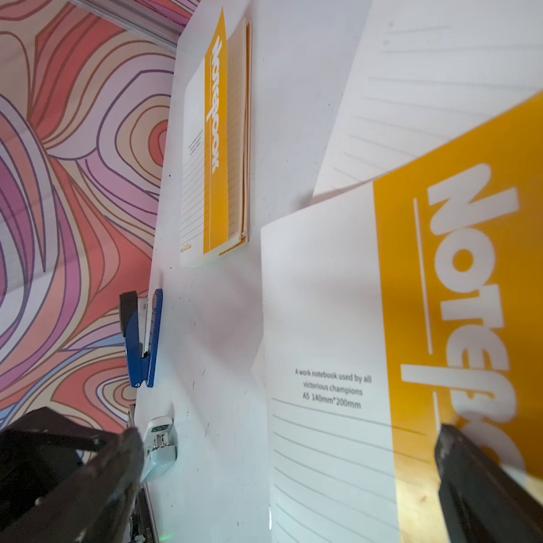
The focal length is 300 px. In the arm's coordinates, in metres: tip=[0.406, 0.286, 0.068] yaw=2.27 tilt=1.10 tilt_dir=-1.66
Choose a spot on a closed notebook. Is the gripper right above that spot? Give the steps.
Closed notebook: pixel (216, 140)
Spot straight below the gripper: (393, 423)
Error right in the picture ~ -0.169 m
Error up in the picture ~ 0.205 m
Picture right, in the arm's axes = (cos(yaw), sin(yaw)) = (cos(2.27), sin(2.27)) = (-0.644, 0.765)
Picture up, in the arm's axes = (-sin(yaw), cos(yaw)) = (-0.765, -0.644)
Move = error right * picture right + error up * picture up = -0.169 * (-0.644, 0.765) + 0.205 * (-0.765, -0.644) = (-0.048, -0.261) m
New position = tip + move = (0.406, 0.286) + (-0.048, -0.261) = (0.358, 0.025) m
Length of the move = sqrt((-0.048)**2 + (-0.261)**2) = 0.265 m
Lined up (within 0.02 m)? 0.265 >= 0.02, so no
